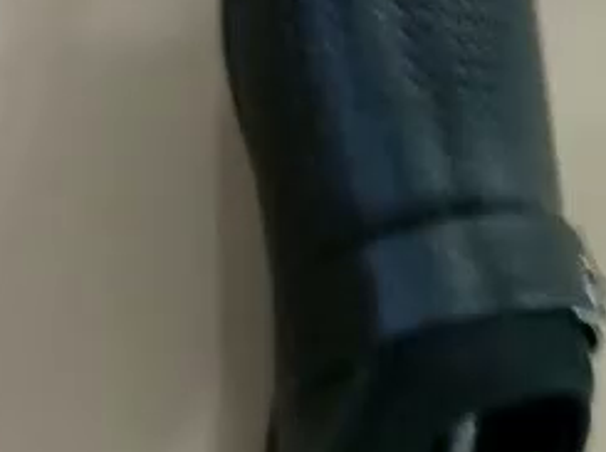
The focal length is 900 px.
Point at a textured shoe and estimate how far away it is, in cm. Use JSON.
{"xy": [431, 272], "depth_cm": 17.7}
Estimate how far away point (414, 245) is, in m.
0.180
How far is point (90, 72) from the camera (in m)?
0.229
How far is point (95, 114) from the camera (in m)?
0.233
